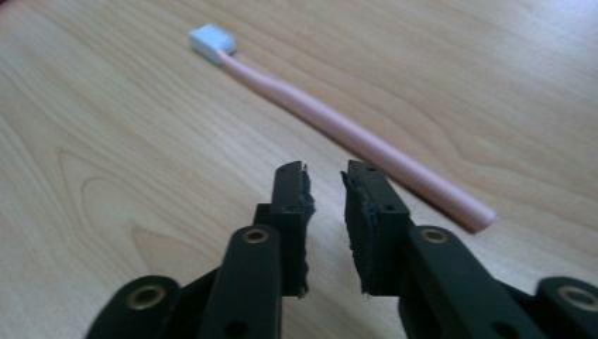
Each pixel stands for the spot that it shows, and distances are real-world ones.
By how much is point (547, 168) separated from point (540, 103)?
0.119 ft

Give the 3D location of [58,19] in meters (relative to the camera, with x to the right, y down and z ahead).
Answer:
(-0.176, -0.110, 0.223)

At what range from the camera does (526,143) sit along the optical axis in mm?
144

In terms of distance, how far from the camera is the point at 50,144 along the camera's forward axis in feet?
0.572

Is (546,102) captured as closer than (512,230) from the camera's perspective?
No

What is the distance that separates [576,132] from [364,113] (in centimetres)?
9.8

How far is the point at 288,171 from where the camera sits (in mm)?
96

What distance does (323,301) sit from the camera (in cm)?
12.5

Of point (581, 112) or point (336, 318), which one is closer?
point (336, 318)

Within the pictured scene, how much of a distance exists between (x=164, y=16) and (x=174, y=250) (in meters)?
0.164

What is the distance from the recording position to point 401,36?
18.0 cm

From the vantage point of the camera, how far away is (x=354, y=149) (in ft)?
0.497

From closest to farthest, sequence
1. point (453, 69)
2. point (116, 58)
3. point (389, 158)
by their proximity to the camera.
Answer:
point (389, 158) → point (453, 69) → point (116, 58)

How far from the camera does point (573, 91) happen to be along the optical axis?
153 mm

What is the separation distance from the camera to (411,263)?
68 mm

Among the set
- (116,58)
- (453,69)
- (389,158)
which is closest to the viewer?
(389,158)

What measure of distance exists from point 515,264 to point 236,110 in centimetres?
14.9

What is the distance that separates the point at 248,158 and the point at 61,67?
0.152m

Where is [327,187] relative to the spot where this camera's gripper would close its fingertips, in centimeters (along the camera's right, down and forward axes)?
(0.5, 0.2, 3.3)

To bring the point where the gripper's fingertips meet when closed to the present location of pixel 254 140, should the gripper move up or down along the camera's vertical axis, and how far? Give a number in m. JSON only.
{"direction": "up", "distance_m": 0.021}

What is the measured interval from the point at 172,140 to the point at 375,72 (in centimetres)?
11.8

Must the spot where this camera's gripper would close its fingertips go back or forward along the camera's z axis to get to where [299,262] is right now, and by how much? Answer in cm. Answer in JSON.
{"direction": "back", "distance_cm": 3.5}

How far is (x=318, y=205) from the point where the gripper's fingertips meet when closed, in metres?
0.031

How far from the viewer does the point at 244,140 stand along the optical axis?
161mm

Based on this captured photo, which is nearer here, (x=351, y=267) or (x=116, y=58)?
(x=351, y=267)

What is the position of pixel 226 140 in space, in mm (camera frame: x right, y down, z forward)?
(-38, -15, 162)

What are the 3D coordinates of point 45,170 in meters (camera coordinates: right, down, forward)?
(-0.139, 0.001, 0.167)
